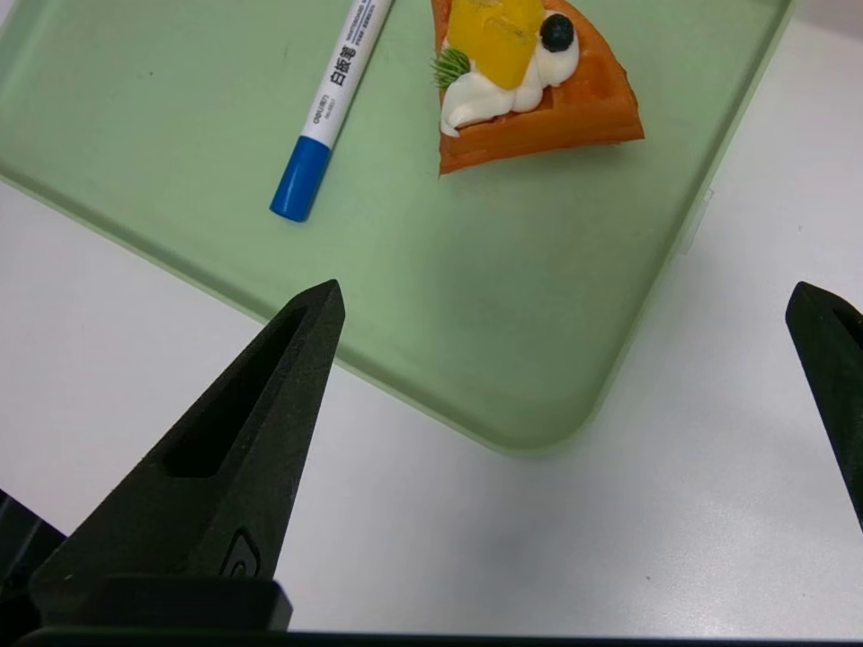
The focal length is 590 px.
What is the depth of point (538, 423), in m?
0.251
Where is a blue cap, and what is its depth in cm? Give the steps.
Position in the image: (306, 167)
Edge pixels: (286, 218), (316, 141)
Size in the image = √((316 − 286)² + (218 − 141)²) = 83 px
True size ≈ 3.9 cm
Depth = focal length × true size / size in the image = 590 × 3.9 / 83 = 27.7 cm
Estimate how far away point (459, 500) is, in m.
0.253
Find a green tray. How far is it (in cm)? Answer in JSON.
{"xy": [137, 101], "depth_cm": 31.0}
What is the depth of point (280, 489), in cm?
8.8
